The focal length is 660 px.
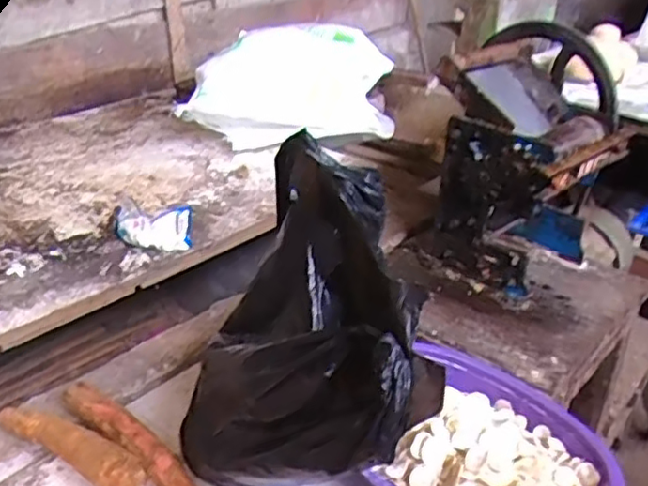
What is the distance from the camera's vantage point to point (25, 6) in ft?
5.142

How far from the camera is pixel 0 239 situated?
3.497ft

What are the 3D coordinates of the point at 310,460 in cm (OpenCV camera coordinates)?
(-1.1, 17.5, 53.1)

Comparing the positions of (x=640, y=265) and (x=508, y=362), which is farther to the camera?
(x=640, y=265)

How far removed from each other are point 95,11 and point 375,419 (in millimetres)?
1524

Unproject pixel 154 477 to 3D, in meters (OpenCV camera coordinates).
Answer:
(-0.172, 0.238, 0.672)

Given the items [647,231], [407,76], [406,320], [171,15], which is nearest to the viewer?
[406,320]

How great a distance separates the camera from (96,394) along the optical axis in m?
0.754

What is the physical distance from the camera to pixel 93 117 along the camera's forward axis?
5.328 feet

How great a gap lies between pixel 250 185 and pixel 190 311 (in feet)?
2.589

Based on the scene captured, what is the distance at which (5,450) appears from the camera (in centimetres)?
72.2

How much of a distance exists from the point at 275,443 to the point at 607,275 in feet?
2.112

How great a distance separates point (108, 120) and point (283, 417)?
1235mm

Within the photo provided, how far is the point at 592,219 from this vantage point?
1.256 meters

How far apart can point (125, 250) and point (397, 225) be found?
1.611 feet

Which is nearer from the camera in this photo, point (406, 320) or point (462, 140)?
point (406, 320)

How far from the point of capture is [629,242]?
1314 mm

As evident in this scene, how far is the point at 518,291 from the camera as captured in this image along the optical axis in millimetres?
941

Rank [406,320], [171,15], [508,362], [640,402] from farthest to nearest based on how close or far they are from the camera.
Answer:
1. [171,15]
2. [640,402]
3. [508,362]
4. [406,320]

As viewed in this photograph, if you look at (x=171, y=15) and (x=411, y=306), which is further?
(x=171, y=15)

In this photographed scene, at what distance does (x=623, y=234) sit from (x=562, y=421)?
2.426 ft

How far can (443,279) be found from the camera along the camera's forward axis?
103.4 cm

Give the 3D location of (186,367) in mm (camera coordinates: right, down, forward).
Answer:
(-181, 164, 870)
